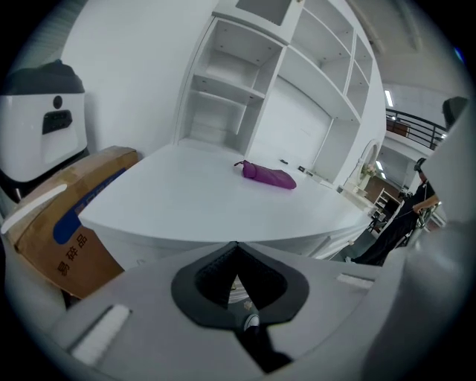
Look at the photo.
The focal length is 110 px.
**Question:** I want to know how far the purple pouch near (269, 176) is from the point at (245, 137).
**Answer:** About 26.5 centimetres.

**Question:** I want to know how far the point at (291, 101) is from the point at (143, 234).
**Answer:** About 84.8 centimetres.

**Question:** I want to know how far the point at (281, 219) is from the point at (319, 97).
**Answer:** About 80.3 centimetres.

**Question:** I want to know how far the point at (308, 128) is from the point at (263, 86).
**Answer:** About 50.6 centimetres.

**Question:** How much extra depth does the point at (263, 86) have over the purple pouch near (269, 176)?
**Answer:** About 6.5 centimetres.

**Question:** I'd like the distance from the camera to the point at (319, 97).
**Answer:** About 47.4 centimetres.

